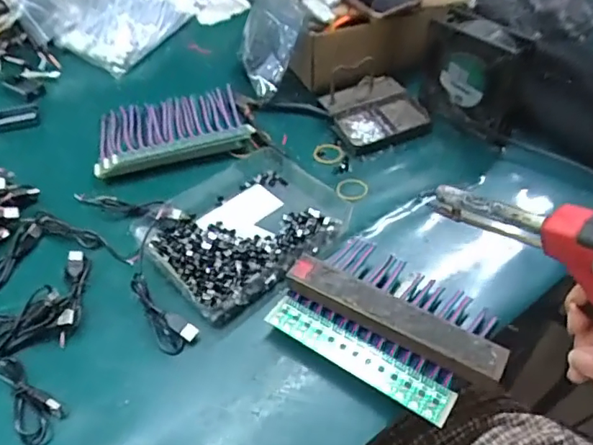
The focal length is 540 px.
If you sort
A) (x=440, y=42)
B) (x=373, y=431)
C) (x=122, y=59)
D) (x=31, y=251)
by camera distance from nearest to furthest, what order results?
(x=373, y=431), (x=31, y=251), (x=440, y=42), (x=122, y=59)

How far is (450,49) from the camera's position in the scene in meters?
0.624

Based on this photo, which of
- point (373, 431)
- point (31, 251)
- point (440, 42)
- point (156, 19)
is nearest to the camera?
point (373, 431)

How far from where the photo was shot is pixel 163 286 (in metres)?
0.511

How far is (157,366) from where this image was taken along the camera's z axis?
1.492 feet

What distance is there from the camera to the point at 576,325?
347 mm

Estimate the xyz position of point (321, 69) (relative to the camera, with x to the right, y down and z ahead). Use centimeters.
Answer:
(3.5, -21.6, 75.7)

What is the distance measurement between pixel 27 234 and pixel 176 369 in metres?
0.221

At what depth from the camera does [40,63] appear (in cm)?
75.7

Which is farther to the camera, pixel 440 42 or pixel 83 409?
pixel 440 42

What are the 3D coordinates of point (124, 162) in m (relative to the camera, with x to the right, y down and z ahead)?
(-0.190, -0.067, 0.594)

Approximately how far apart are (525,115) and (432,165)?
12.9cm

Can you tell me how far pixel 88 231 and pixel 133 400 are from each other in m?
0.191

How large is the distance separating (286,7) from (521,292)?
1.441ft

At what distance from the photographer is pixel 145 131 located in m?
0.650

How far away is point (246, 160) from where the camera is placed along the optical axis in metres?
0.610

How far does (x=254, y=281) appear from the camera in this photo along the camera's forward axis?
1.625ft

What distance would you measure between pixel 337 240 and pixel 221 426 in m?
0.216

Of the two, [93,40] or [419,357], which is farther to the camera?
[93,40]

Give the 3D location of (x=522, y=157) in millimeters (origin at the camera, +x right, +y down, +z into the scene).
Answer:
(255, -74, 606)

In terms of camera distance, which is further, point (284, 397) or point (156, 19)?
point (156, 19)

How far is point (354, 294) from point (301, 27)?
0.365 m

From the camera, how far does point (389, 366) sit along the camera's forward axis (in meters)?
0.431
